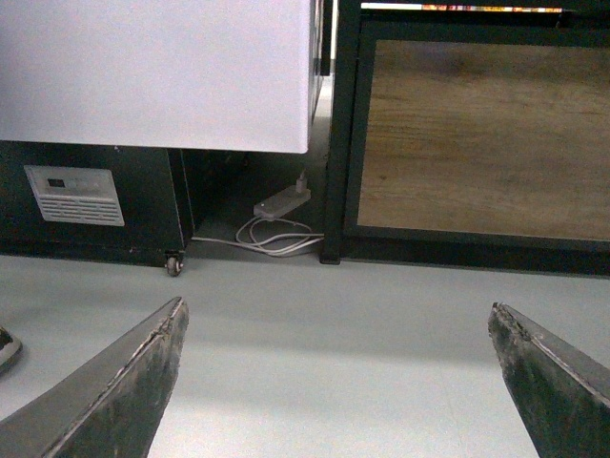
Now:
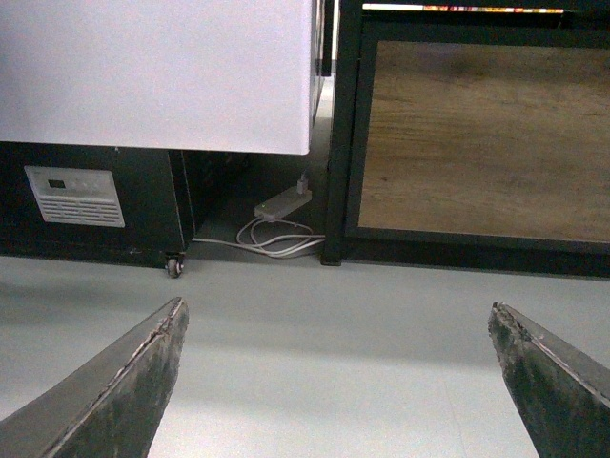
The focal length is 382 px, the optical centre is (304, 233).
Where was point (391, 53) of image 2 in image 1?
[389, 52]
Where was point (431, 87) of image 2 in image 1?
[430, 86]
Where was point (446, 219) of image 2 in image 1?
[445, 218]
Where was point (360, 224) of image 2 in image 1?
[359, 223]
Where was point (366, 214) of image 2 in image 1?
[365, 212]
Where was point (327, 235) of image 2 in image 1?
[326, 233]
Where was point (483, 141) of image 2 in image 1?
[482, 140]
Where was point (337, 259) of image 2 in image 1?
[336, 257]
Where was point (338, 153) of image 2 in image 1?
[338, 151]
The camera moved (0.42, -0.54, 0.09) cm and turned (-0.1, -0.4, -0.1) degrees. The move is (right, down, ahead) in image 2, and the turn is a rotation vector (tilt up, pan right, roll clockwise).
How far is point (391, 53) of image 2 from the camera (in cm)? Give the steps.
Same point in image 1: (389, 52)
Lens distortion: small
With the camera's turn undone = (389, 52) rotated by (0.1, 0.4, 0.1) degrees = (392, 51)
Parallax in y = 51 - 53 = -2 px, too small to triangulate
Depth: about 77.0 cm
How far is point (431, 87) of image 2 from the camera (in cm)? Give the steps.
Same point in image 1: (430, 86)
Lens distortion: small
With the camera's turn undone = (430, 86) rotated by (0.1, 0.4, 0.1) degrees = (433, 85)
Parallax in x = 433 - 431 = 2 px, too small to triangulate
Depth: about 80.3 cm
